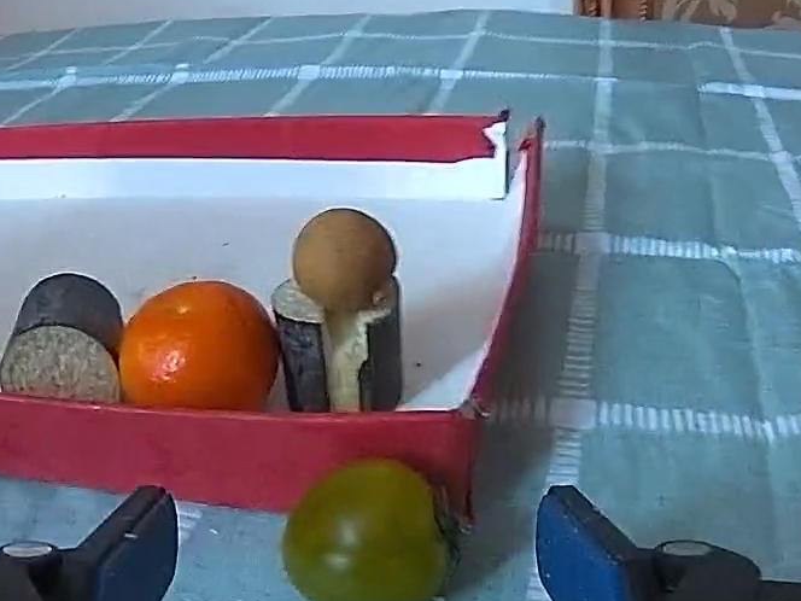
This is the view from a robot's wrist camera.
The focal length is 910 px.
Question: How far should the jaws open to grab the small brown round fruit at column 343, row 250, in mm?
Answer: It's about 25 mm across.

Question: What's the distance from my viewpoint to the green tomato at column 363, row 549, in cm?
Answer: 17.1 cm from the camera.

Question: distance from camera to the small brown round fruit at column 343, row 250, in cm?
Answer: Looks like 22.3 cm.

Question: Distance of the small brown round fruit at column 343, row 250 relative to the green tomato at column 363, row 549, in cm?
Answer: I'd say 8.0 cm.

